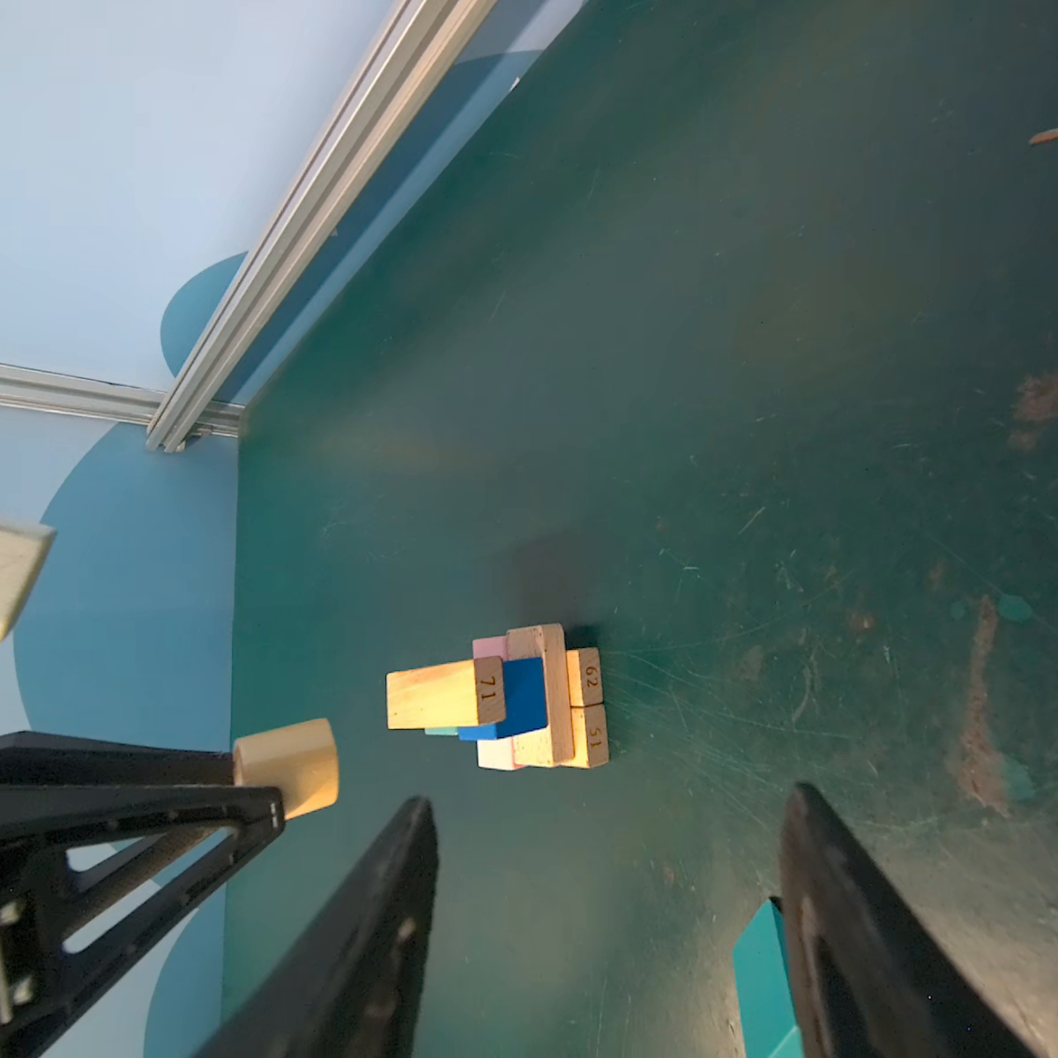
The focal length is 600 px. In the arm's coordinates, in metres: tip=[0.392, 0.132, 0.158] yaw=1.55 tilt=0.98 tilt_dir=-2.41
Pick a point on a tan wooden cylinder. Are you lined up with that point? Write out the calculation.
Tan wooden cylinder: pixel (289, 765)
Spot straight below the gripper: (901, 710)
Error right in the image ~ -0.151 m
Error up in the image ~ -0.017 m
Image right, in the arm's axes = (cos(yaw), sin(yaw)) = (cos(1.55), sin(1.55)) = (0.021, 1.000)
Image up, in the arm's axes = (-sin(yaw), cos(yaw)) = (-1.000, 0.021)
Move = error right * image right + error up * image up = -0.151 * (0.021, 1.000) + (-0.017) * (-1.000, 0.021) = (0.014, -0.151) m
Target = tip + move = (0.392, 0.132) + (0.014, -0.151) = (0.406, -0.019) m
Length of the move = sqrt(0.014**2 + (-0.151)**2) = 0.152 m
Lined up (within 0.02 m)? 0.152 >= 0.02, so no
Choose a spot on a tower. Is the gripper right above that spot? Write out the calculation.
Tower: pixel (518, 697)
Spot straight below the gripper: (901, 710)
Error right in the image ~ -0.147 m
Error up in the image ~ -0.006 m, ignoring height (the point only appears above the landing spot because of the viewpoint)
Image right, in the arm's axes = (cos(yaw), sin(yaw)) = (cos(1.55), sin(1.55)) = (0.021, 1.000)
Image up, in the arm's axes = (-sin(yaw), cos(yaw)) = (-1.000, 0.021)
Move = error right * image right + error up * image up = -0.147 * (0.021, 1.000) + (-0.006) * (-1.000, 0.021) = (0.003, -0.147) m
Target = tip + move = (0.392, 0.132) + (0.003, -0.147) = (0.395, -0.015) m
Length of the move = sqrt(0.003**2 + (-0.147)**2) = 0.147 m
Lined up (within 0.02 m)? 0.147 >= 0.02, so no
